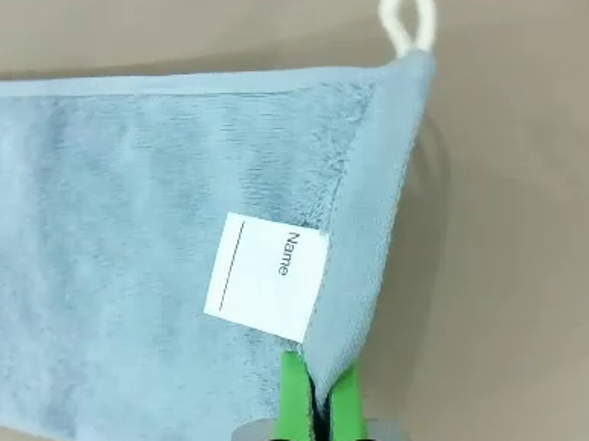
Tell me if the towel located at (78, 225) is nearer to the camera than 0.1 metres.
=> no
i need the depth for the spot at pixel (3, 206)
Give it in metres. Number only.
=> 0.224
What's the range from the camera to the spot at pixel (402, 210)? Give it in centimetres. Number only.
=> 22.3
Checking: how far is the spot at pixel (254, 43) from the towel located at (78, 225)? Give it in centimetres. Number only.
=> 10.3
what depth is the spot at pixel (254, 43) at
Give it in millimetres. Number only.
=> 218
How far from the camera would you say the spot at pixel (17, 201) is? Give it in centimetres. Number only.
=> 22.1
